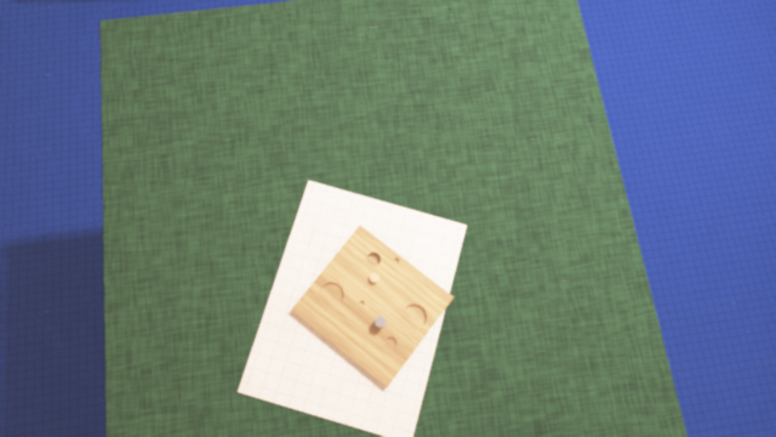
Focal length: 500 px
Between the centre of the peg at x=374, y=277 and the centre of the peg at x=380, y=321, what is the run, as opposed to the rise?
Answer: 7.3 cm.
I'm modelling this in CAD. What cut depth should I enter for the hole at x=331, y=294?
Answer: 0.5 cm.
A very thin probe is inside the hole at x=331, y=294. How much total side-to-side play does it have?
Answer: 4.1 cm.
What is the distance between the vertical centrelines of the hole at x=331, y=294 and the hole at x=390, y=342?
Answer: 12.6 cm.
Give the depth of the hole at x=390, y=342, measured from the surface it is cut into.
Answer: 0.4 cm.
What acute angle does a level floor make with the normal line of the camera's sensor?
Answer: 77 degrees.
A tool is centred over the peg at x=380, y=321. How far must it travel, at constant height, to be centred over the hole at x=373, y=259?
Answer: 10.5 cm.
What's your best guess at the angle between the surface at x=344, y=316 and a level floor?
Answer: 0 degrees.
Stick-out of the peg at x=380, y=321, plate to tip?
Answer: 1.8 cm.
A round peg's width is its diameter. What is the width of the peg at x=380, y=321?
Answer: 1.8 cm.
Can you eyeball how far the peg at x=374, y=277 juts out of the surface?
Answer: 0.7 cm.
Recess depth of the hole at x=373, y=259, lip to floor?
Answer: 0.9 cm.
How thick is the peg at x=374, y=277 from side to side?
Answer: 1.6 cm.
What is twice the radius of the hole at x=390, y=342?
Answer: 2.0 cm.
